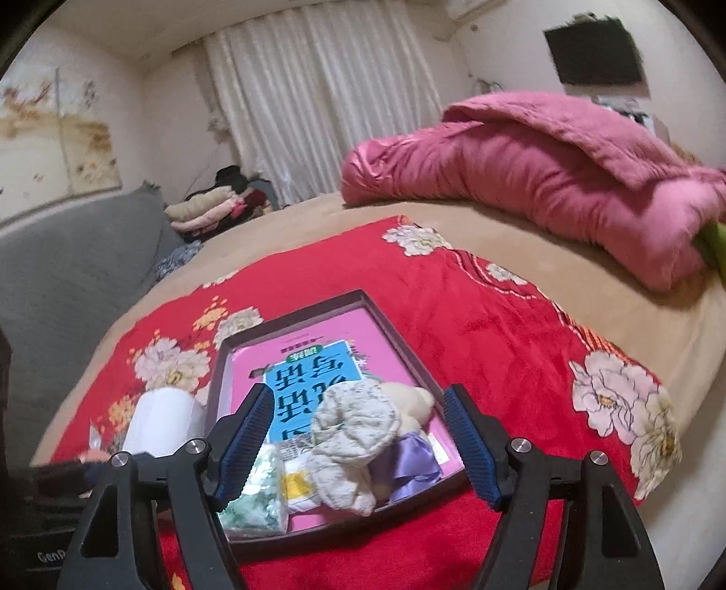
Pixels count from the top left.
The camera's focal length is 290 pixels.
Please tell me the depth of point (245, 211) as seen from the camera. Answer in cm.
188.8 centimetres
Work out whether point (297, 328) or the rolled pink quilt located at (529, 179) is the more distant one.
the rolled pink quilt located at (529, 179)
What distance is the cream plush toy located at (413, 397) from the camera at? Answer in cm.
22.1 centimetres
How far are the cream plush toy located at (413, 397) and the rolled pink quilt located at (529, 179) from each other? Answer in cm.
51.4 centimetres
